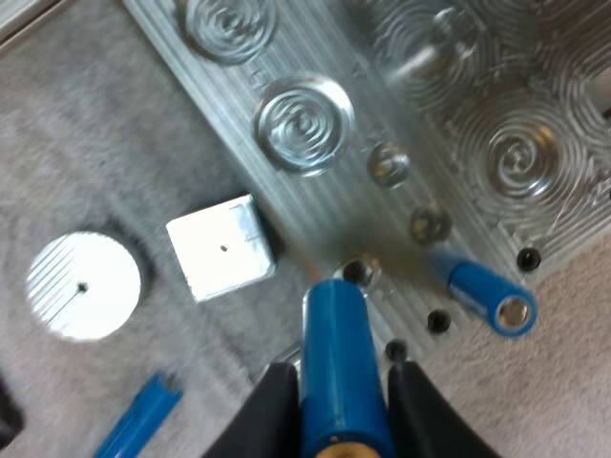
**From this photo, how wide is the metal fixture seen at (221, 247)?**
approx. 4.1 cm

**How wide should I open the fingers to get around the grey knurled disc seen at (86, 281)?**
approx. 5.1 cm

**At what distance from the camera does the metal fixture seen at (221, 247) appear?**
approx. 26.9 cm

